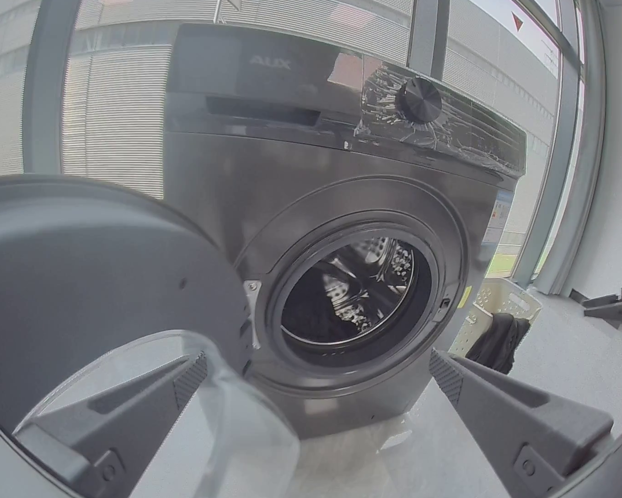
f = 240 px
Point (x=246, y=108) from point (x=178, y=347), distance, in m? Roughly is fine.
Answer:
Somewhere around 0.23 metres.
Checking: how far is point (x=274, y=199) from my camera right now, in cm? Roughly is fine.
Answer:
Point (x=274, y=199) sits about 28 centimetres away.
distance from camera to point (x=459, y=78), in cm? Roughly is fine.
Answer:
84 centimetres, roughly.
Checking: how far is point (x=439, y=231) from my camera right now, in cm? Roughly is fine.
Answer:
Its depth is about 37 centimetres.
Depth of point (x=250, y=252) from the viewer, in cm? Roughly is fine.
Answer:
30 centimetres, roughly.
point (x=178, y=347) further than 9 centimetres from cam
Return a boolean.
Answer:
true
